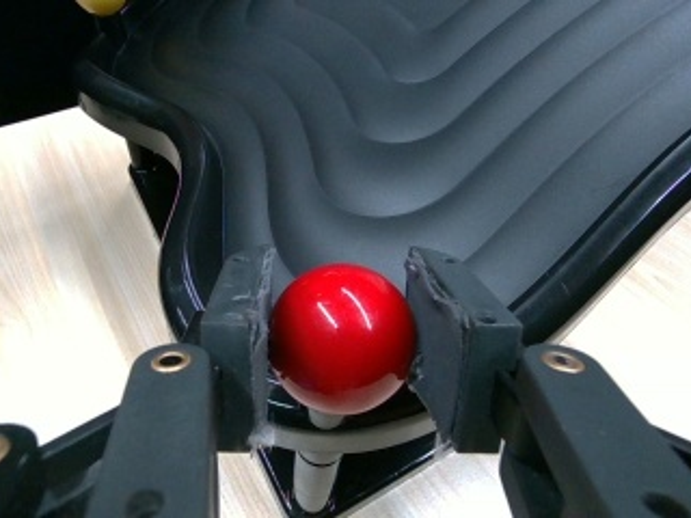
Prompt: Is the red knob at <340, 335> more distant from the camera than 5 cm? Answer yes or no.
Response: Yes

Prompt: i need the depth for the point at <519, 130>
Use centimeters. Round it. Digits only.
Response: 15

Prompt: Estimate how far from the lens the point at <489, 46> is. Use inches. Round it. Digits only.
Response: 7

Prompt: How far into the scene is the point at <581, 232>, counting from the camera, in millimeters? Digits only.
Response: 105

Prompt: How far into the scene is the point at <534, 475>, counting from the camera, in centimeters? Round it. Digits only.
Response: 7

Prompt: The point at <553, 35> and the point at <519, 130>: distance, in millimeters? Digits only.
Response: 40

